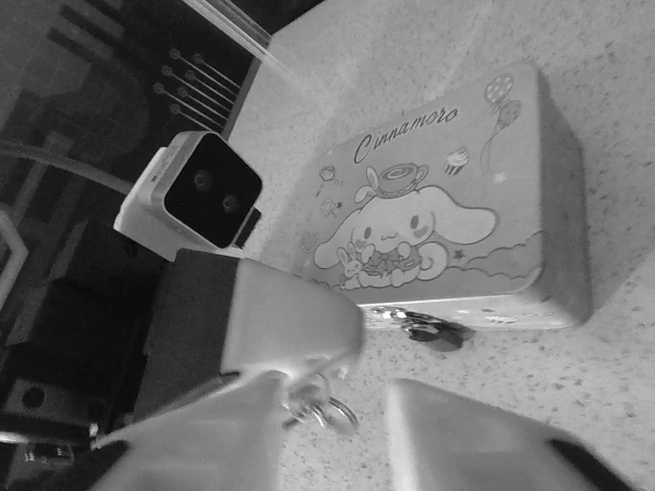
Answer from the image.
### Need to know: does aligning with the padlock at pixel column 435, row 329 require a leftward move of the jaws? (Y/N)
N

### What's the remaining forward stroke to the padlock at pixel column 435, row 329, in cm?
About 12.6 cm

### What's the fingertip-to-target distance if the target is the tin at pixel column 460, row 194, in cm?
About 14.5 cm

